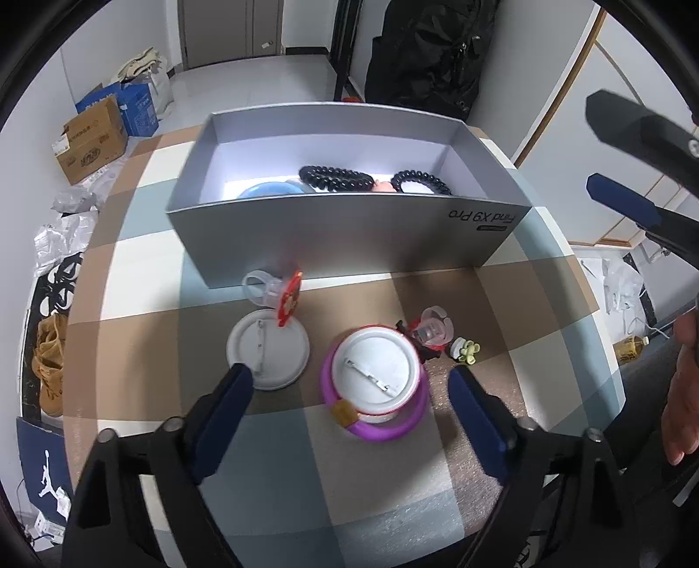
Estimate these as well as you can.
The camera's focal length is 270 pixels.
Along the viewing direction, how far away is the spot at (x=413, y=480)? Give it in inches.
4.3 inches
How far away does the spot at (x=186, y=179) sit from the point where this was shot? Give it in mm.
103 millimetres
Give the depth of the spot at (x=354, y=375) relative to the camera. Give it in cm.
11.8 centimetres
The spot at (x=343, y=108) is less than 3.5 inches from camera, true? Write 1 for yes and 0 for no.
0
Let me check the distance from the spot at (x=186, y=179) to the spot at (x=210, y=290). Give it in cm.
6.4 centimetres
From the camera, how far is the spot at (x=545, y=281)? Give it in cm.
18.0 centimetres
